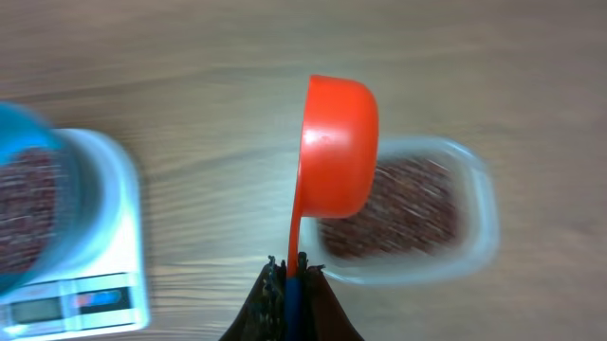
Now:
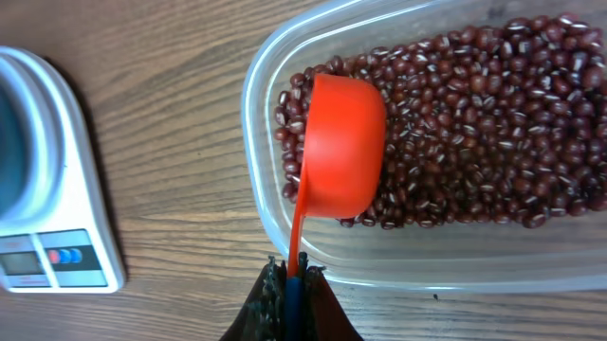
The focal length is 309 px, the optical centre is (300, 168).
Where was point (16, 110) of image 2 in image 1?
[100, 176]
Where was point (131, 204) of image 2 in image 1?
[165, 252]
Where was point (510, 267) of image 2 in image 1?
[424, 284]
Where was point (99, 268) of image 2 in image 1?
[129, 307]
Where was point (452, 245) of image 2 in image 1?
[394, 273]
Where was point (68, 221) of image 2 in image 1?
[111, 266]
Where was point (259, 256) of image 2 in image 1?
hidden
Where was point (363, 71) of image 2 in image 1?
hidden
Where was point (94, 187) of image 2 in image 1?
[140, 238]
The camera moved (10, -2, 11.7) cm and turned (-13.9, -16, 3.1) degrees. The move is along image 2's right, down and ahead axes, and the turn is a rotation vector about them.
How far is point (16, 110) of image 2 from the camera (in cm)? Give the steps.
Match in image 1: (100, 176)
Lens distortion: small
Without the rotation = (100, 176) rotated by (13.9, 16, -3.1) degrees = (203, 111)
Parallax in x = 203 - 16 = 187 px
Pixels from centre = 203 - 300 = -97 px
Depth = (focal length × move right - pixels from centre × move ahead) / parallax = (309 × 10 - (-97) × 11.7) / 187 = (3090 - (-1134.9)) / 187 = 4224.9 / 187 = 22.6 cm
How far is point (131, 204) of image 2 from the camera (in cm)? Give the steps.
Match in image 1: (165, 252)
Lens distortion: small
Without the rotation = (165, 252) rotated by (13.9, 16, -3.1) degrees = (264, 176)
Parallax in x = 264 - 131 = 133 px
Pixels from centre = 264 - 300 = -36 px
Depth = (focal length × move right - pixels from centre × move ahead) / parallax = (309 × 10 - (-36) × 11.7) / 133 = (3090 - (-421.2)) / 133 = 3511.2 / 133 = 26.4 cm
